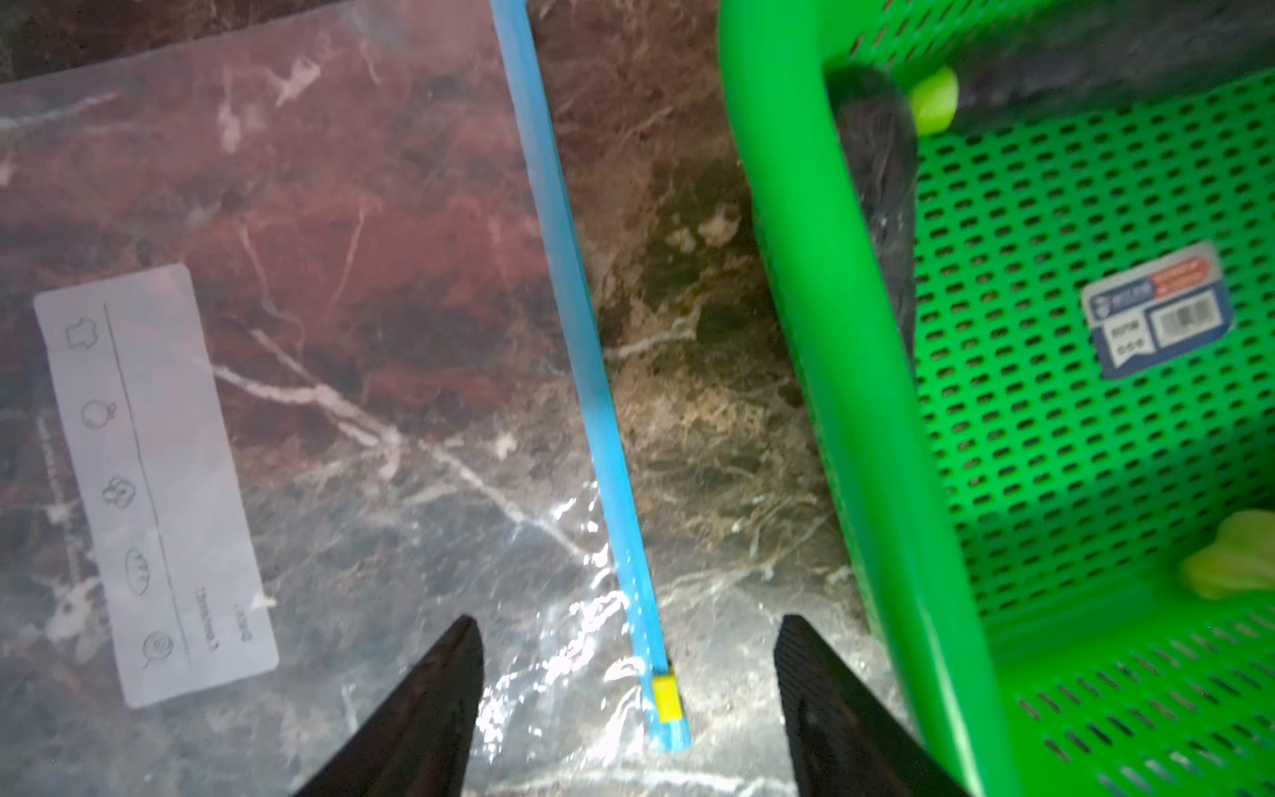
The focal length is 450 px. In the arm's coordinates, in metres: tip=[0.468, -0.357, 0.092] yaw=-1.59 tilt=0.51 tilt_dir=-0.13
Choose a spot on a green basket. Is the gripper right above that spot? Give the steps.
Green basket: pixel (1029, 485)
Going straight down, the gripper lands at: (614, 538)
Error right in the image ≈ 0.154 m
Error up in the image ≈ 0.018 m
Image right, in the arm's axes = (cos(yaw), sin(yaw)) = (cos(-1.59), sin(-1.59)) = (-0.019, -1.000)
Image up, in the arm's axes = (-sin(yaw), cos(yaw)) = (1.000, -0.019)
Move = error right × image right + error up × image up = 0.154 × (-0.019, -1.000) + 0.018 × (1.000, -0.019) = (0.015, -0.154) m
Goal = tip + move = (0.468, -0.357) + (0.015, -0.154) = (0.483, -0.511) m
Length of the move = √(0.015² + (-0.154)²) = 0.155 m
Lined up (within 0.02 m)? 0.155 ≥ 0.02, so no
